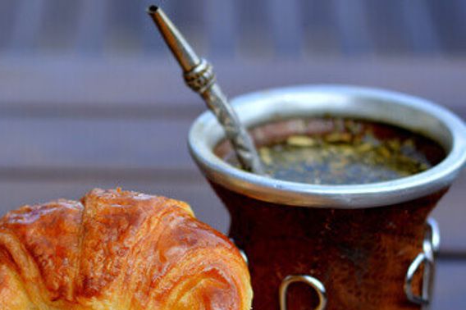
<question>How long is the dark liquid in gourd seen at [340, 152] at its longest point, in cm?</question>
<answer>Best guess, 8.2 cm.</answer>
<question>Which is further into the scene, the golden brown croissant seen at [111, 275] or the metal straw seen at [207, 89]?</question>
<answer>Farther: the metal straw</answer>
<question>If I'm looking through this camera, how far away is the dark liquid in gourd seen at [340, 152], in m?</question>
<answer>About 0.504 m from the camera.</answer>
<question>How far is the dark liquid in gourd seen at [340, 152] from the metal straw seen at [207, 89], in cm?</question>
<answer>Around 6.1 cm, point to point.</answer>
